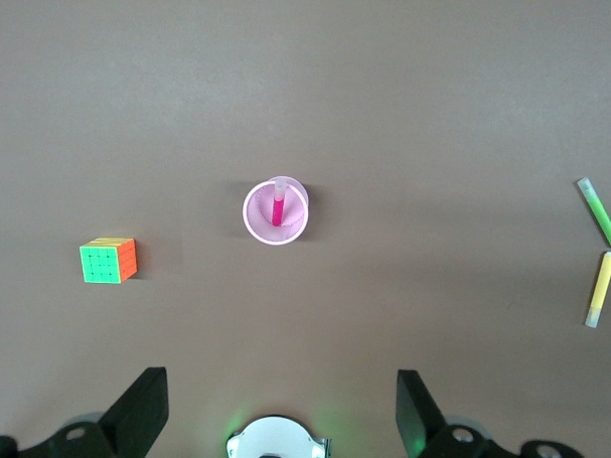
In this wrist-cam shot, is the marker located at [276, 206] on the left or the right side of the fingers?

left

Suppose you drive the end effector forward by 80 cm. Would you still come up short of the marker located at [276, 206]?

no

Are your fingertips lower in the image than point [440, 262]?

yes

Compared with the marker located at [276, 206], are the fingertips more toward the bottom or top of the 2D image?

bottom

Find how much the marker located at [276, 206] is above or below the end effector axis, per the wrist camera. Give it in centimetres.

8.3 cm up

